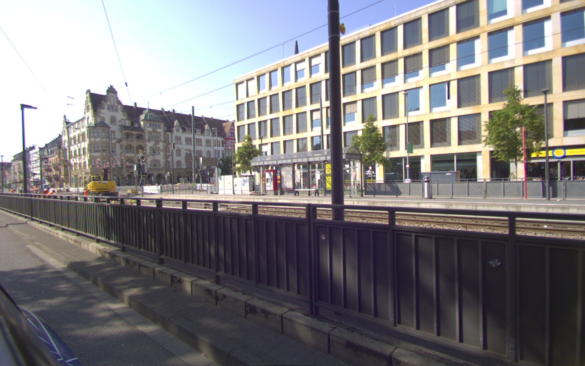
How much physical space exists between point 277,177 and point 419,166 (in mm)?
25044

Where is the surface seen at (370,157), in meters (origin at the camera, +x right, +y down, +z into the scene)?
(8.34, -2.40, 30.52)

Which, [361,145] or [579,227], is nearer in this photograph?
[579,227]

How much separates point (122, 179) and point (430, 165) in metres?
72.8

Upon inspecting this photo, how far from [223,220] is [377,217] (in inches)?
222

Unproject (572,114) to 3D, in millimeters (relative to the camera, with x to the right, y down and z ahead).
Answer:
(24025, -5531, 25709)

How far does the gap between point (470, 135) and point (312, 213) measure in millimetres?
24620

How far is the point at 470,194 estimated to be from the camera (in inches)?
587

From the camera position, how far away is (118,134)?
77020 millimetres

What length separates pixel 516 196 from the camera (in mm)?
13731

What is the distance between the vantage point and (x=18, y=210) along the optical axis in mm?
12722

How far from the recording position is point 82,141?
7986 cm

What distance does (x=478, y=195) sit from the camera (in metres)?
14.7

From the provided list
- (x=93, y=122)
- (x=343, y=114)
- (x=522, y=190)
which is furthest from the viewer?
(x=93, y=122)

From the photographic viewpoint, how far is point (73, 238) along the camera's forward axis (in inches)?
276

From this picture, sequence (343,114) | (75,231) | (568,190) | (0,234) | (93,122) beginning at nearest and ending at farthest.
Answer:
1. (343,114)
2. (75,231)
3. (0,234)
4. (568,190)
5. (93,122)

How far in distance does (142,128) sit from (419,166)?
69226 millimetres

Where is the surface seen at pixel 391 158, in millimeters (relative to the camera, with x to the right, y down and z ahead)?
(12344, -2745, 36102)

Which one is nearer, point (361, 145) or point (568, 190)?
point (568, 190)

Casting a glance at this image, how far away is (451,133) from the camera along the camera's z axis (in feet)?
104

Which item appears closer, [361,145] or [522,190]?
[522,190]

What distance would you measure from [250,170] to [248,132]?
12.1 m

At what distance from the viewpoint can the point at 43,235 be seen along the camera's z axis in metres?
8.36
